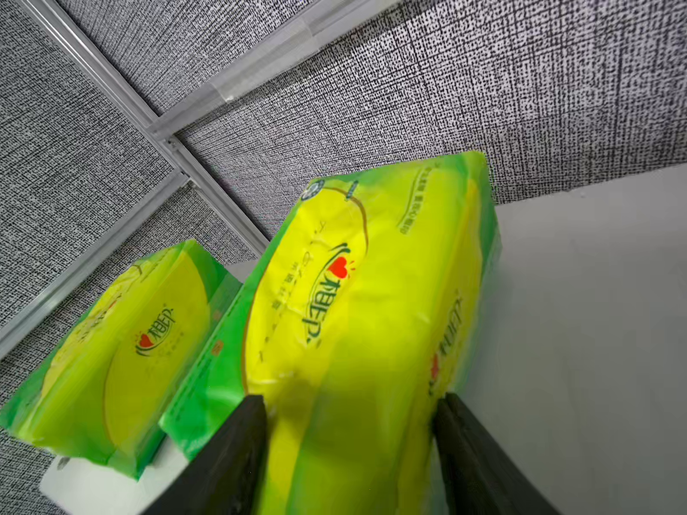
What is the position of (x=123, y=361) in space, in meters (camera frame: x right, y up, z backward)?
(-0.133, -0.059, -0.181)

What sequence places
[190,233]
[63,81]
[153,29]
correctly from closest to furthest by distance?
[153,29], [63,81], [190,233]

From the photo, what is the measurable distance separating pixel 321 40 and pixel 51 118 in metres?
0.537

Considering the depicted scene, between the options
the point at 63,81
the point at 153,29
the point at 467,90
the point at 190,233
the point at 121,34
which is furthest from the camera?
the point at 190,233

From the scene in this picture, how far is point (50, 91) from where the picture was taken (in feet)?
1.641

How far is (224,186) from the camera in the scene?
72.8 cm

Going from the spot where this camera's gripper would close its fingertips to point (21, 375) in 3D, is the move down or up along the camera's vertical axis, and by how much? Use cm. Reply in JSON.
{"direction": "down", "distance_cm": 13.6}

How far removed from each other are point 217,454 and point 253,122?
1.646 ft

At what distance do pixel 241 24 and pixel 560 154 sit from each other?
0.395m

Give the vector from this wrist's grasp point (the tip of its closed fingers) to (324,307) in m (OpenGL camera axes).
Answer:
(-0.009, 0.033, -0.003)

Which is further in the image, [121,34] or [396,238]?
[121,34]

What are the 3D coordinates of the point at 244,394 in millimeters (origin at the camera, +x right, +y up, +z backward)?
(-31, -40, -93)

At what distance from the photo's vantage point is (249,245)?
791 millimetres

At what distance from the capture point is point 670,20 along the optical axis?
7.42 inches

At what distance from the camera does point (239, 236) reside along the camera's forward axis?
0.772 metres

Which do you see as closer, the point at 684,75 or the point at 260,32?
the point at 684,75

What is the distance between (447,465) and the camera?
3.21 inches

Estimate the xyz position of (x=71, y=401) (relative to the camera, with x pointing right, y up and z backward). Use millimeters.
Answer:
(-146, -72, -161)

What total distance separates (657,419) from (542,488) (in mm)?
43

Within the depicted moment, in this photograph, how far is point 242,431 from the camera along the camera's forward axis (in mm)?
80

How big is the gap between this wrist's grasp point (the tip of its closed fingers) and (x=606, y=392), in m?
0.094

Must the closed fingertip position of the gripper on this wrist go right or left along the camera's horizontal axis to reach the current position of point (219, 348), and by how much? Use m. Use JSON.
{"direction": "left", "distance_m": 0.051}

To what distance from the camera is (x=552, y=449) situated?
103mm

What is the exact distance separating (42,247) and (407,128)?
0.632 meters

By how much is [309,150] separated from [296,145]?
0.086 ft

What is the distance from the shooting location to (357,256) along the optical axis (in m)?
0.105
